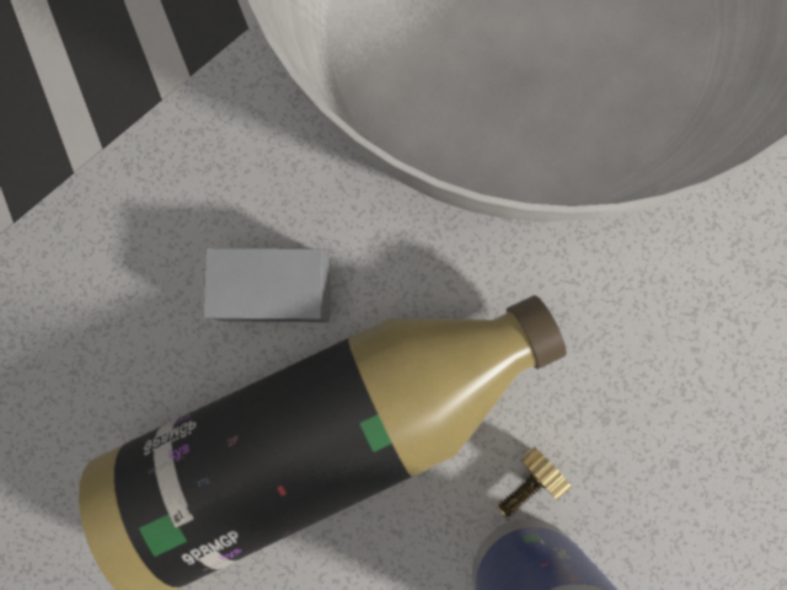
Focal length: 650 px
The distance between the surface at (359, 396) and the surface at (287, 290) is 2.5 inches.
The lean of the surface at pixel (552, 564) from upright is 0°.
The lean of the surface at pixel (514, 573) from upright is 0°.
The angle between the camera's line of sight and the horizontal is 85°.
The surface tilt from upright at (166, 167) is 90°.
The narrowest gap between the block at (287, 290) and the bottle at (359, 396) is 0.5 inches.
